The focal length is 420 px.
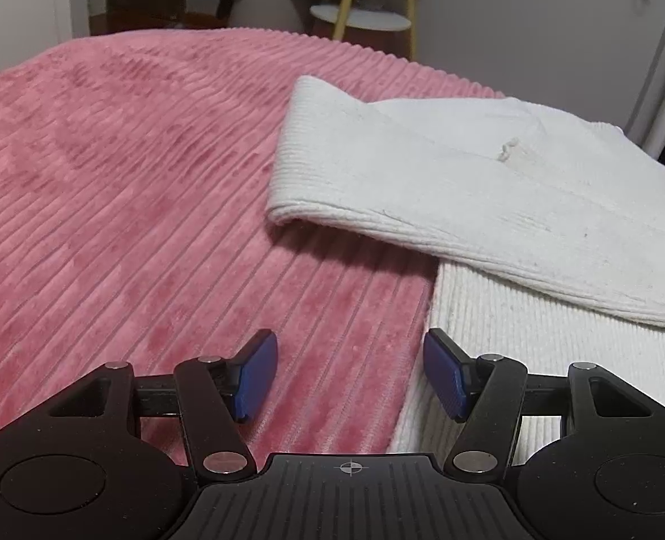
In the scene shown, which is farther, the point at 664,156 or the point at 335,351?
the point at 664,156

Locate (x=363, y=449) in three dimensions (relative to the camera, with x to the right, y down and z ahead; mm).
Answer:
(10, 62, 138)

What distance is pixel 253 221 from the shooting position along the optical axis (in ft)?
0.684

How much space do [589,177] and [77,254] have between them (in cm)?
32.9

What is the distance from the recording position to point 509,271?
0.183 m

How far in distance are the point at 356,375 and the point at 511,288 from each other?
0.083m

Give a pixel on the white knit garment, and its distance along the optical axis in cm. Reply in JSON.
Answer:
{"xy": [490, 181], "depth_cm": 21.7}

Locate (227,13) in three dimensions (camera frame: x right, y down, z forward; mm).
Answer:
(-441, -1036, 1462)

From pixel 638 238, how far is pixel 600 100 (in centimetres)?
150.9

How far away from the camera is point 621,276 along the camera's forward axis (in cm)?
18.6

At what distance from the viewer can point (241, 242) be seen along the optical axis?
200mm

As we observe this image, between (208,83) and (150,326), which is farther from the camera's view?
(208,83)

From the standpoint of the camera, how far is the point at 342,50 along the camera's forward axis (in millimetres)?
382

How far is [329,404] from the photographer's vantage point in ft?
0.490

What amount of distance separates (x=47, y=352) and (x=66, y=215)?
0.087 metres

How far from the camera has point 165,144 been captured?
245 millimetres

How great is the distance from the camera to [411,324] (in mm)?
175
